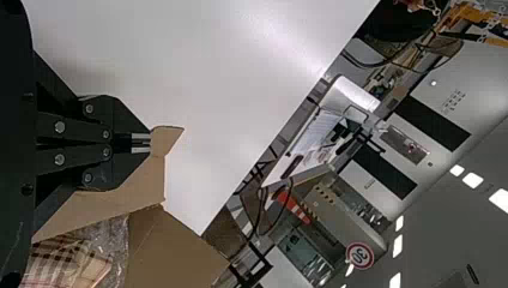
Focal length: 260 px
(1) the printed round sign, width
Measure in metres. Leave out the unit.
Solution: 0.46
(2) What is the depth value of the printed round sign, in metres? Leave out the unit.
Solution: 4.45
